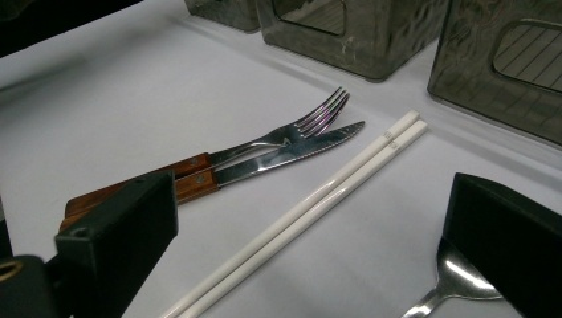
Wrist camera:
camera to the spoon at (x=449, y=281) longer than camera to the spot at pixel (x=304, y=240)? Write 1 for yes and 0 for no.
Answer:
0
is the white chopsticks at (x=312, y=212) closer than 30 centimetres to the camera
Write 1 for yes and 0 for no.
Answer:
1
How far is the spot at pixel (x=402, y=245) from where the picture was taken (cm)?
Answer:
14.1 centimetres or so.
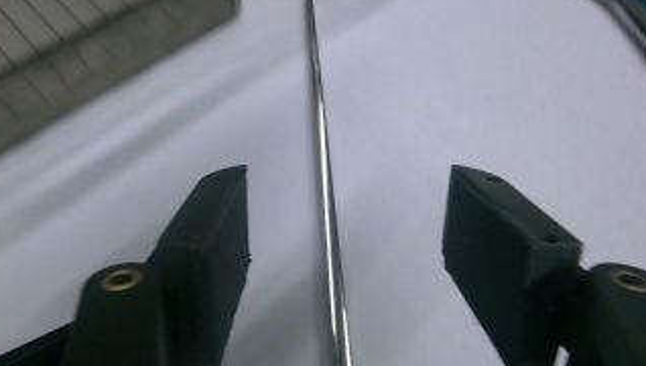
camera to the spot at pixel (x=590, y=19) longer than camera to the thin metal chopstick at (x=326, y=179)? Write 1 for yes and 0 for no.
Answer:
1
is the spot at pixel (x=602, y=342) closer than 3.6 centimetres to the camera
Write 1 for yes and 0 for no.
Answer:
0
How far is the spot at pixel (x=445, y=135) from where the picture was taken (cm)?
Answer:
18.4 centimetres or so.
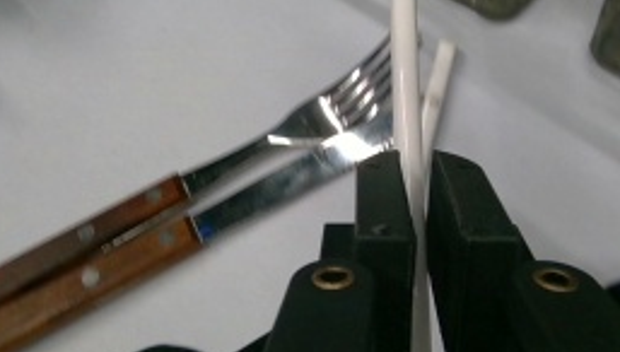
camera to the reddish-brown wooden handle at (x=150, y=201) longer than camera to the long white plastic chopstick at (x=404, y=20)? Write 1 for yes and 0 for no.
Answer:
1
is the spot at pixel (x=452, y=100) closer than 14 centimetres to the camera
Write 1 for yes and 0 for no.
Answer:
0
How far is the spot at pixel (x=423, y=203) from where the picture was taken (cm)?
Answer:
9.5 centimetres or so.
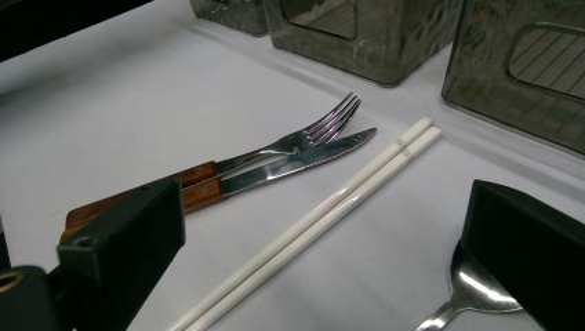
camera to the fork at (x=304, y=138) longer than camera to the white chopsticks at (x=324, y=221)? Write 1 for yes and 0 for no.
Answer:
1
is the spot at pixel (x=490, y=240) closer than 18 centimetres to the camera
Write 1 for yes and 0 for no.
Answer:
1
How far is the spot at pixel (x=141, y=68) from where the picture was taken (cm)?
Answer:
34.0 centimetres or so.
